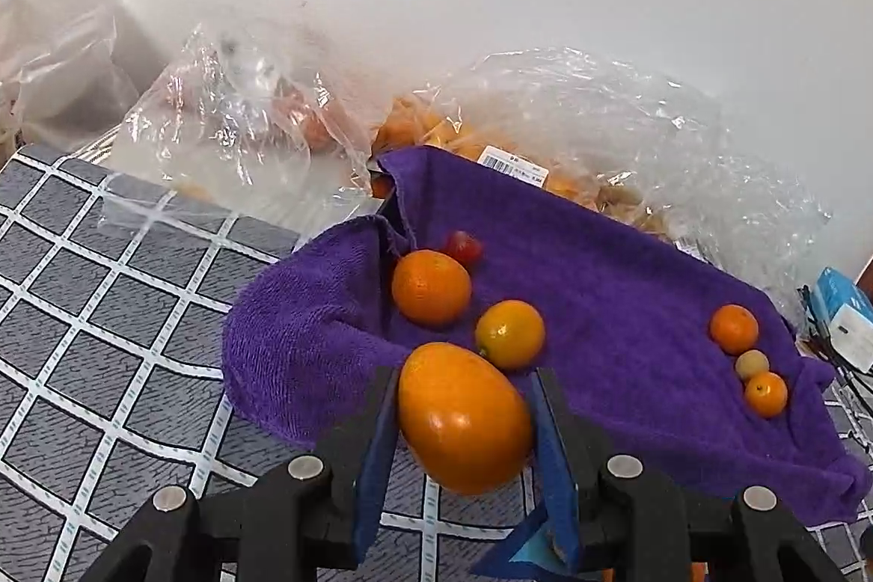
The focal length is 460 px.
If the robot picked up the round orange at pixel (431,285), would it need to carry it left or right to reach the small yellow fruit at pixel (751,363)?
right
If the robot picked up the purple towel at pixel (626,305), would it need to carry it left or right to reach the round orange at pixel (431,285)?
left
width of the round orange at pixel (431,285) less than 5.2 cm? Write 1 for yes and 0 for no.
1
